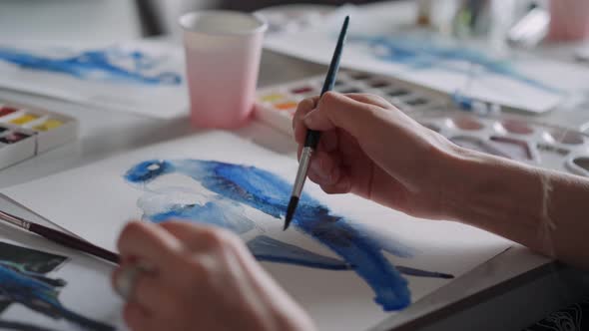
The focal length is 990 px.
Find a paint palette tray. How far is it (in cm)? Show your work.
Pixel: (347, 82)
Endpoints: (256, 104), (445, 96)
Size in pixels = √((445 − 256)² + (104 − 96)²) = 189 px
True size ≈ 17.3 cm
Distance = focal length × true size ÷ size in pixels = 990 × 17.3 ÷ 189 = 90.6 cm
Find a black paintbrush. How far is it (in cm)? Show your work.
Pixel: (314, 134)
Endpoints: (285, 229), (348, 16)
Size in pixels = √((348 − 285)² + (229 − 16)²) = 222 px
True size ≈ 16.0 cm
Distance = focal length × true size ÷ size in pixels = 990 × 16.0 ÷ 222 = 71.4 cm
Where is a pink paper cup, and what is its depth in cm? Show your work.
Pixel: (222, 66)
Endpoints: (221, 128), (223, 11)
Size in pixels = √((223 − 221)² + (128 − 11)²) = 117 px
True size ≈ 9.7 cm
Distance = focal length × true size ÷ size in pixels = 990 × 9.7 ÷ 117 = 82.1 cm
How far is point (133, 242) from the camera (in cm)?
57.3
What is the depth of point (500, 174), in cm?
67.8
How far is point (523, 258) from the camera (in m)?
0.671
